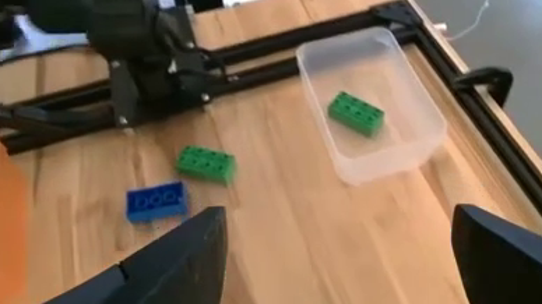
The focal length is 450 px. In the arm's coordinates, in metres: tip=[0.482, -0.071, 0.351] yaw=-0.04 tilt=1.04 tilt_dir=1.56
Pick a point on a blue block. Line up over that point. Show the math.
Blue block: pixel (158, 201)
Where the gripper would land: below the picture
Error right in the picture ≈ -0.190 m
Error up in the picture ≈ 0.215 m
Picture right, in the arm's axes = (cos(yaw), sin(yaw)) = (cos(-0.04), sin(-0.04)) = (0.999, -0.040)
Picture up, in the arm's axes = (-sin(yaw), cos(yaw)) = (0.040, 0.999)
Move = error right × picture right + error up × picture up = -0.190 × (0.999, -0.040) + 0.215 × (0.040, 0.999) = (-0.181, 0.222) m
New position = tip + move = (0.482, -0.071) + (-0.181, 0.222) = (0.301, 0.151) m
Distance to move = √((-0.181)² + 0.222²) = 0.286 m
Already lined up (within 0.02 m)? 0.286 ≥ 0.02, so no
